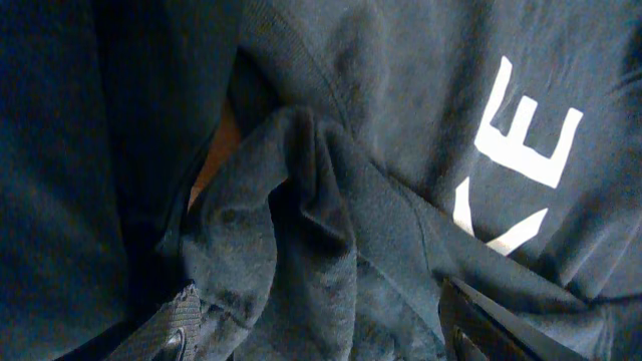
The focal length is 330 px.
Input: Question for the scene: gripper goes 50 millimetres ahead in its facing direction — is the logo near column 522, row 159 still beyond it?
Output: Yes
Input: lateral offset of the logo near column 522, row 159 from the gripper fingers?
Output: Looks like 119 millimetres right.
